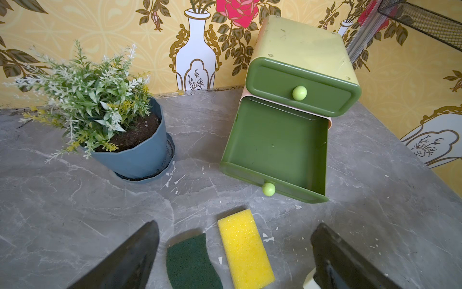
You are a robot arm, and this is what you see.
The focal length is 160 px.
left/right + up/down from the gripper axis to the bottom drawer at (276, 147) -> Right 10 centimetres, down 9 centimetres
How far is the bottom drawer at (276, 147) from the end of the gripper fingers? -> About 29 centimetres
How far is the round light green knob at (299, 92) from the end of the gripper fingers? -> About 25 centimetres
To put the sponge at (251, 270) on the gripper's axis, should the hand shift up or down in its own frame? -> Down
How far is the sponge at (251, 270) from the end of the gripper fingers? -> About 24 centimetres
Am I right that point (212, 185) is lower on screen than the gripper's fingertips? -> No
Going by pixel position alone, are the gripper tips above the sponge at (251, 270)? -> Yes
